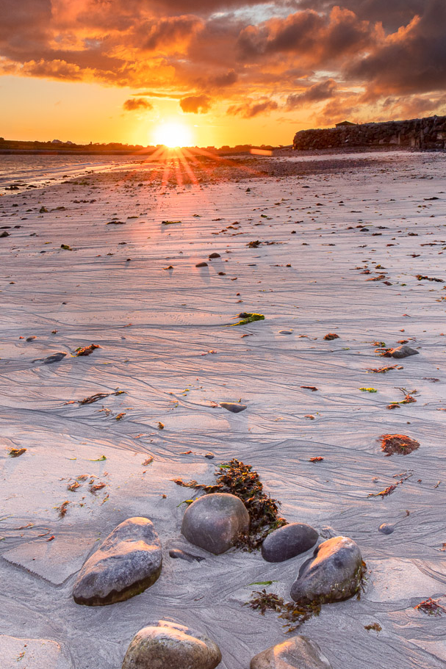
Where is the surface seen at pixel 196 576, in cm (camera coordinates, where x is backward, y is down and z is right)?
(-217, 110, -12)

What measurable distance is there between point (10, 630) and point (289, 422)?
200cm

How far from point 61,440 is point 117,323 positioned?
7.24ft

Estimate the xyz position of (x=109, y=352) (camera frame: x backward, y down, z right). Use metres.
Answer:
(-4.55, 0.17, -1.10)

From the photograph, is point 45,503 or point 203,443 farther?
point 203,443

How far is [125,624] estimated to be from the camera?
1.93 m

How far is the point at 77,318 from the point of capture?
5.46 metres

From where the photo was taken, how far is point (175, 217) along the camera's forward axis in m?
11.9

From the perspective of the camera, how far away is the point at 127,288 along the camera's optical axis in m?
6.41

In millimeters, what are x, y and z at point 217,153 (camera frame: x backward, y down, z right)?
(-59270, -22835, -757)

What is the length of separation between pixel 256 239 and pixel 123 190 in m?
13.2

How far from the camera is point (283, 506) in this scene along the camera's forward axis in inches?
101

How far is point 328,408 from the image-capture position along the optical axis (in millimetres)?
3429

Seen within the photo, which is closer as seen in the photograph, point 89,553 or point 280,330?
point 89,553

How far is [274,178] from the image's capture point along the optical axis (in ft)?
69.0

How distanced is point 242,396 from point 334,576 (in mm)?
1779

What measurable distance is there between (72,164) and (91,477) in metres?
53.4

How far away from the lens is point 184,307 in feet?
18.4

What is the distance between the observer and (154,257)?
8.04 meters

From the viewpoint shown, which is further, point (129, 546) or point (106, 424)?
point (106, 424)

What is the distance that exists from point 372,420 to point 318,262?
427 cm

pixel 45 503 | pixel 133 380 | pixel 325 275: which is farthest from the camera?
pixel 325 275

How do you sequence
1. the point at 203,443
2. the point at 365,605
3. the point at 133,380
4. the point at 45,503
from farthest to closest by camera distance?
the point at 133,380, the point at 203,443, the point at 45,503, the point at 365,605
